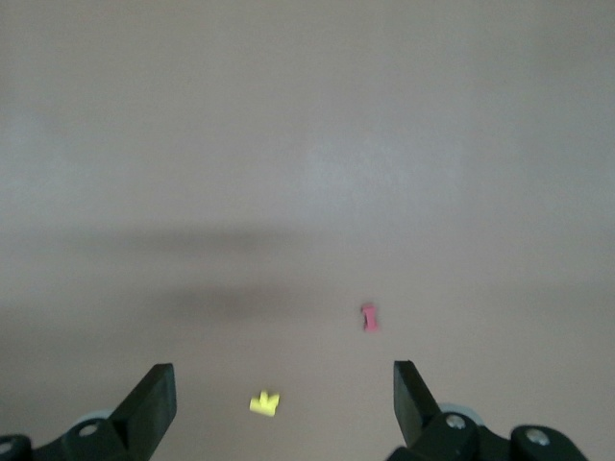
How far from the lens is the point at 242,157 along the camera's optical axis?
1.429 feet

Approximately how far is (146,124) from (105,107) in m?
0.051

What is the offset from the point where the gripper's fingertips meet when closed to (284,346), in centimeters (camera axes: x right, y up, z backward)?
(-2.0, -8.0, -29.0)

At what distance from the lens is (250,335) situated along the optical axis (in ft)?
1.483

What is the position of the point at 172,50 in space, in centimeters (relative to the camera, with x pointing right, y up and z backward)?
(-15.7, 20.8, -42.3)

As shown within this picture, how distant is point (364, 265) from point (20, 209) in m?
0.411

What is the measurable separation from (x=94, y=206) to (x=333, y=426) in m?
0.395

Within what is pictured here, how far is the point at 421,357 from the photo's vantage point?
0.460 meters

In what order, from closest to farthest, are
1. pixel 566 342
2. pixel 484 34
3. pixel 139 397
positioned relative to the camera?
pixel 139 397, pixel 484 34, pixel 566 342

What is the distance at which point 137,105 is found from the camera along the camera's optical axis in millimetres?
426

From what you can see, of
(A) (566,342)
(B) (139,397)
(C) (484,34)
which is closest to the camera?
(B) (139,397)

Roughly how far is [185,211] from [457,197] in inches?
12.79

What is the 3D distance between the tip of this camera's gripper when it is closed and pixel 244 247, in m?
0.291

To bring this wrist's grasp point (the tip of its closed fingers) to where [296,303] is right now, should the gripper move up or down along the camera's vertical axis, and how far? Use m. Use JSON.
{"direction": "down", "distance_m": 0.028}

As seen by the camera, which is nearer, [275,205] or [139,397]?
[139,397]

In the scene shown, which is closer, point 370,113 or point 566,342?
point 370,113

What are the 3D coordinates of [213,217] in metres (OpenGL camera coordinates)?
(-0.113, 0.017, -0.440)

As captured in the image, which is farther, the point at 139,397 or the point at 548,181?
the point at 548,181

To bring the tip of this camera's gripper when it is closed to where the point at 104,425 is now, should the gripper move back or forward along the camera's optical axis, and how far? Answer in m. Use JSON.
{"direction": "back", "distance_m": 0.058}

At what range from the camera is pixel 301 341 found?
1.491 ft

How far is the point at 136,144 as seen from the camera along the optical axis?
0.430 m

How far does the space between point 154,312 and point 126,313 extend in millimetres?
33

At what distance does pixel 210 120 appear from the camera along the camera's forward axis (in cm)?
43.0

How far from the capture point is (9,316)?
0.439m

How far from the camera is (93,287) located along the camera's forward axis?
0.441 m

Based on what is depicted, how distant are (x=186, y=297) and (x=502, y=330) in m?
0.390

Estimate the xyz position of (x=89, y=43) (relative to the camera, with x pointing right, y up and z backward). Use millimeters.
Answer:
(-250, 215, -419)
